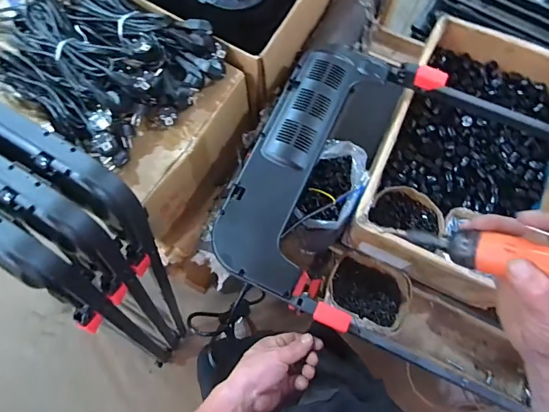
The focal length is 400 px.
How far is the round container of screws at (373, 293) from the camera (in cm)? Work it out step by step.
Edges: (330, 272), (407, 312)
Real size ≈ 18.0 cm
Size in the image = √((407 - 330)² + (312 - 272)²) = 87 px
Depth = focal length · real size / size in the image = 400 · 18.0 / 87 = 82.8 cm
